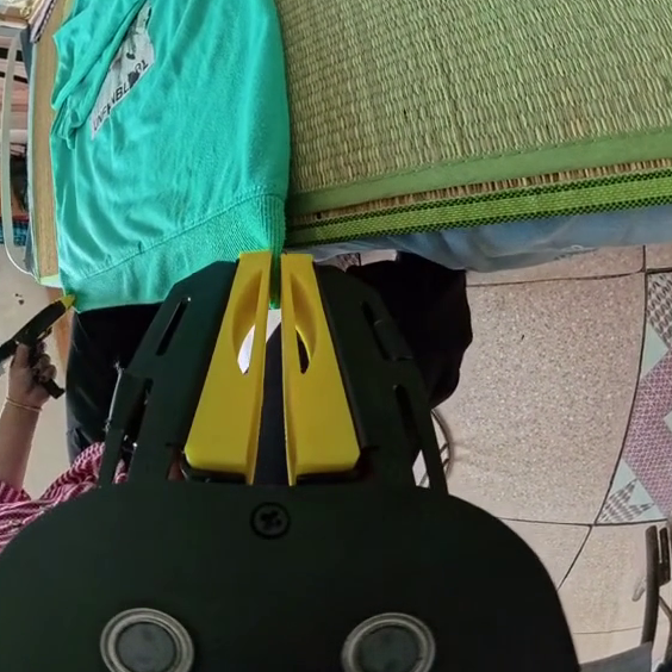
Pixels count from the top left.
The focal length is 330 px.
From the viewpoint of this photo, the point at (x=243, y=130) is 180 millimeters away.
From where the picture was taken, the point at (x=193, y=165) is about 227 millimeters away.
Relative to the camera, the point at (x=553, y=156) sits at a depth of 118 millimeters.
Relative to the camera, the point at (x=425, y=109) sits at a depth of 139 millimeters.
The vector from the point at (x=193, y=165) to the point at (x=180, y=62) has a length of 112 millimeters.
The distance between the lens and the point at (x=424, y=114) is 140 millimeters.
